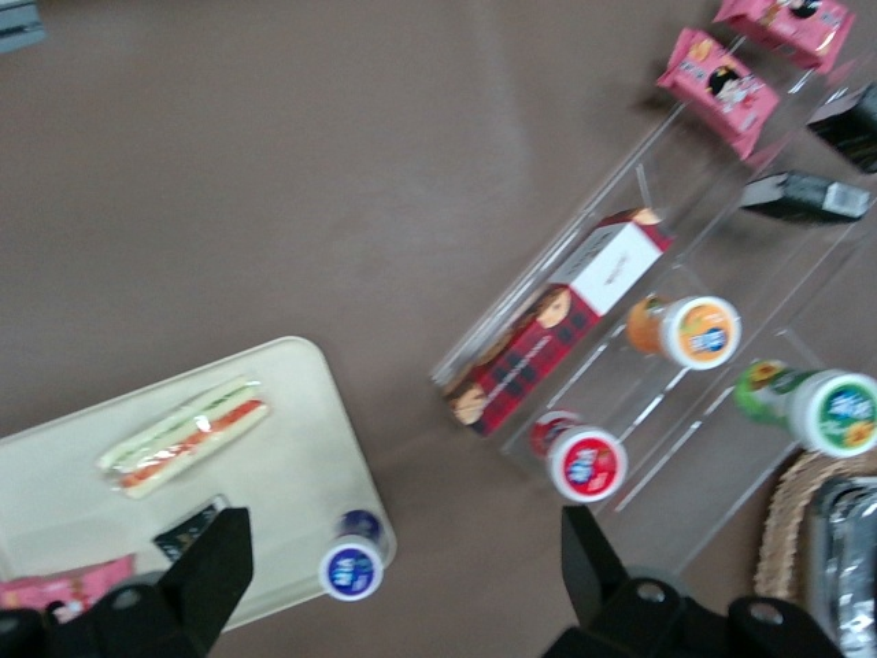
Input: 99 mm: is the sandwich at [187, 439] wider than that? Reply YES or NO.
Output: NO
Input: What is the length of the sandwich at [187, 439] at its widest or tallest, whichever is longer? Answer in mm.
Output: 145
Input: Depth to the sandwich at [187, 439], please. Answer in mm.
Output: 477
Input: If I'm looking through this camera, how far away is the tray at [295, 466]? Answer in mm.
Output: 547
